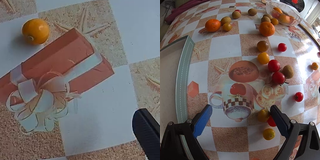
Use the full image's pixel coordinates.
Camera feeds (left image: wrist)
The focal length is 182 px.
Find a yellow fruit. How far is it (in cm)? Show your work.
Position in the image: (35, 31)
Edges: (22, 33), (49, 29)
Size in the image = √((49 - 22)² + (33 - 29)²) = 27 px
Actual size ≈ 2.2 cm
Depth = focal length · actual size / size in the image = 182 · 2.2 / 27 = 14.8 cm
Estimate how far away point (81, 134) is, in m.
0.135
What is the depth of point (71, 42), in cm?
15.1
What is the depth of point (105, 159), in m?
0.128
